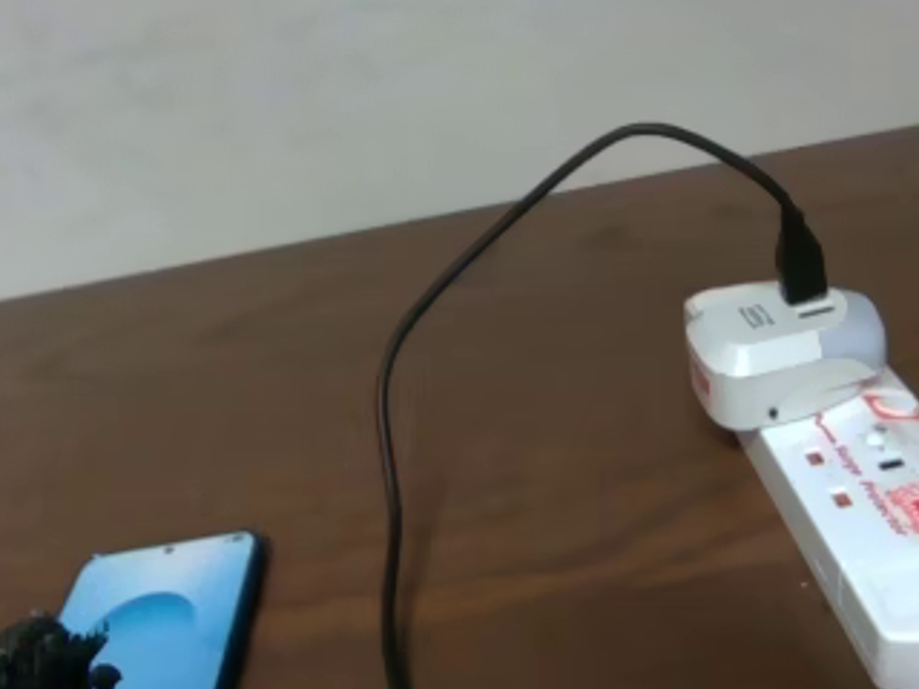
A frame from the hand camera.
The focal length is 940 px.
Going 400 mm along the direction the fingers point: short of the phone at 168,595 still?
No
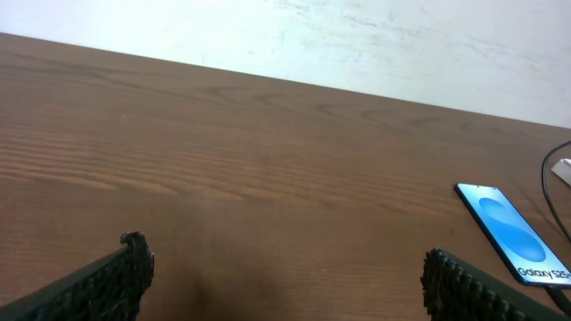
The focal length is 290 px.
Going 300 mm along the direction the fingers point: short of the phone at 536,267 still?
No
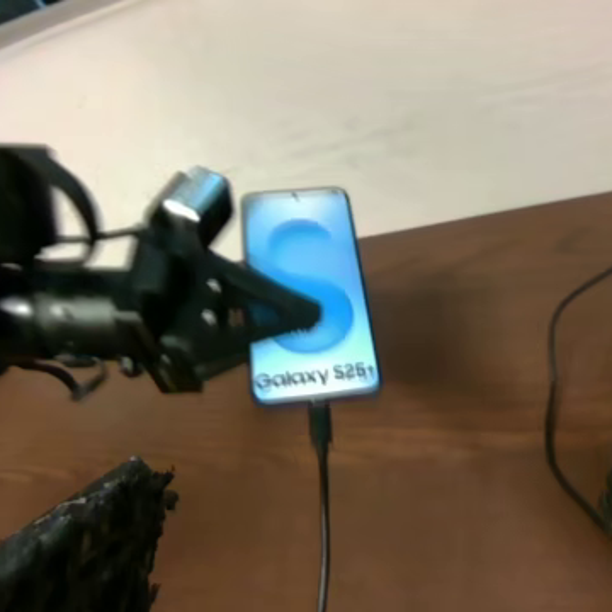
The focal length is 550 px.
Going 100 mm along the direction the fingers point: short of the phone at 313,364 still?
Yes
